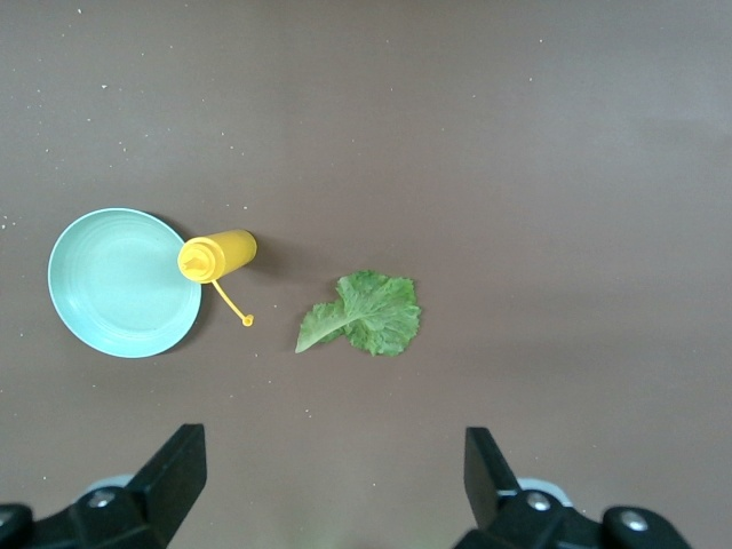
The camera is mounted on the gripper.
| end effector tip to the leaf at x=378, y=311 distance | 421 mm |
